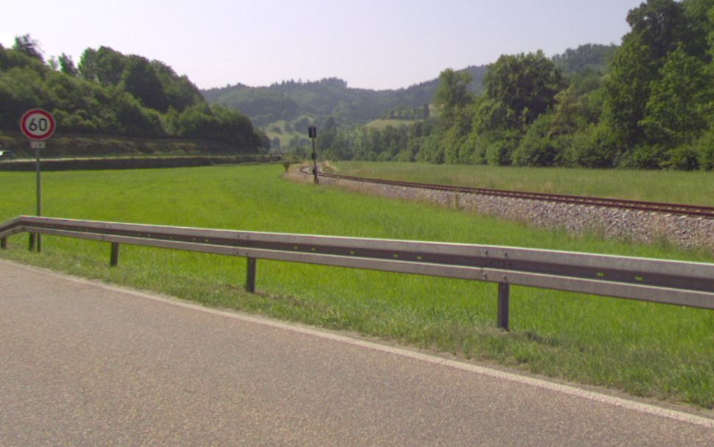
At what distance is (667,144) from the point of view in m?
71.8

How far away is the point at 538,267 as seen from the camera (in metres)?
14.0

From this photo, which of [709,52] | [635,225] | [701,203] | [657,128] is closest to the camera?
[635,225]

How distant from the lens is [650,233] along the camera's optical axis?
676 inches

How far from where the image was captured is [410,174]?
66.7m

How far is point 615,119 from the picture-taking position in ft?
248

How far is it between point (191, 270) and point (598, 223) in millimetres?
11207

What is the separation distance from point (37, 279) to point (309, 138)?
50.7 m

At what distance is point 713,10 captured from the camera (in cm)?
6119

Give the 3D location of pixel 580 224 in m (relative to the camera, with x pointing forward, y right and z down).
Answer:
(21.72, 6.82, 0.06)

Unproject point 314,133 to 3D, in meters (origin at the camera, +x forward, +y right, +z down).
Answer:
(61.36, -3.41, -7.27)

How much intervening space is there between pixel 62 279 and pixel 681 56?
7237 cm

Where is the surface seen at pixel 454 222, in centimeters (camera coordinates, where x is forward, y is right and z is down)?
(2587, 350, -4)

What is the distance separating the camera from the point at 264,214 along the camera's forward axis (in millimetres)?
29971

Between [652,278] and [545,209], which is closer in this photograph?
[652,278]

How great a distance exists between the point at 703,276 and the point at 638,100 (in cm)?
6618

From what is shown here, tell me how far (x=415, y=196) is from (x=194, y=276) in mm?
26111

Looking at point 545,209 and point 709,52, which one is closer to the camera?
point 545,209

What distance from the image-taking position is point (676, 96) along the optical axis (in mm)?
69447

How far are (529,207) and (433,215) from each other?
4.97 metres

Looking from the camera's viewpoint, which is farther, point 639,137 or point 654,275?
point 639,137

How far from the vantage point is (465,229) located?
22.5m

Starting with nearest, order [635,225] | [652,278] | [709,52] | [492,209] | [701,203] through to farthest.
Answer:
[652,278]
[635,225]
[701,203]
[492,209]
[709,52]
